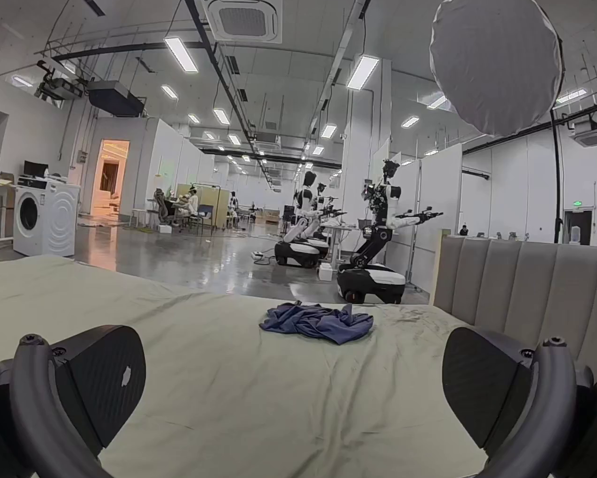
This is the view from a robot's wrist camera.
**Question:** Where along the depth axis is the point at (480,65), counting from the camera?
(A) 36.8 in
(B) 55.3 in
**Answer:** A

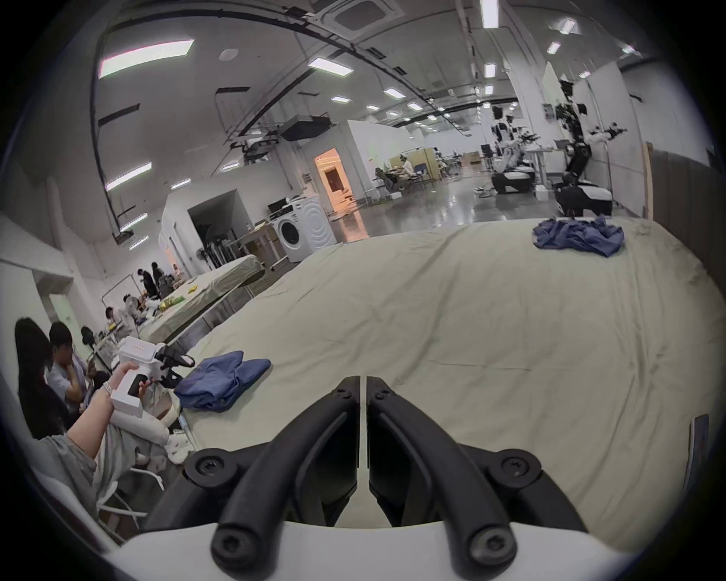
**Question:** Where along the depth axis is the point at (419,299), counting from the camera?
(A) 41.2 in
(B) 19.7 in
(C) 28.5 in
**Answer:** B

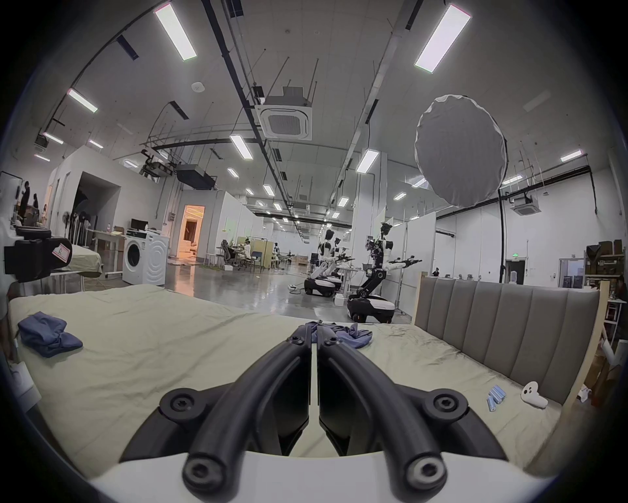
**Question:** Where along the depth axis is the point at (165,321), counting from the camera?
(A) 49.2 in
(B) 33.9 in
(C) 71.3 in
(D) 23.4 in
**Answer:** D

